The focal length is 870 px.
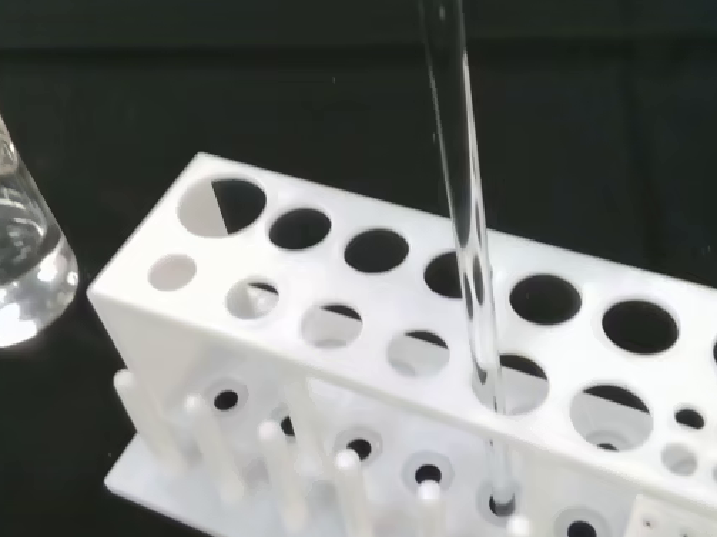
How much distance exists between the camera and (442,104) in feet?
0.570

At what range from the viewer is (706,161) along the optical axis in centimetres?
41.6

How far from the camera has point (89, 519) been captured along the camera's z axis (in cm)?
33.0

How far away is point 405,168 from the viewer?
0.432 meters

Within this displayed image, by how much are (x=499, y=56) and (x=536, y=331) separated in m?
0.262

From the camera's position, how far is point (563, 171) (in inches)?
16.54

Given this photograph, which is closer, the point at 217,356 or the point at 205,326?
the point at 205,326

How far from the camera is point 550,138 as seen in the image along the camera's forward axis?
1.430 feet

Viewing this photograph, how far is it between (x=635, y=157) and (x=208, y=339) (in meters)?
0.247

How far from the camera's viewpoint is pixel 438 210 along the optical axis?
0.413 meters

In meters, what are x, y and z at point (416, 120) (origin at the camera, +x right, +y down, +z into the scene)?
(0.031, -0.078, 0.454)

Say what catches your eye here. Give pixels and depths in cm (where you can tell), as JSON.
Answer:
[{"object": "white test tube rack", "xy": [479, 409], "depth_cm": 24.3}, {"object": "clear glass rod", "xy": [458, 191]}]

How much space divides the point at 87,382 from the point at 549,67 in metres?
0.286

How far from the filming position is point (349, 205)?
11.78 inches

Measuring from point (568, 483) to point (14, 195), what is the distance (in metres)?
0.235

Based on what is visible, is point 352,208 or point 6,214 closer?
point 352,208

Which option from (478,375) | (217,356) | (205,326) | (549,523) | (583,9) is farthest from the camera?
(583,9)

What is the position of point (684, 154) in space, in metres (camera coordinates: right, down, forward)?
(0.158, -0.055, 0.420)
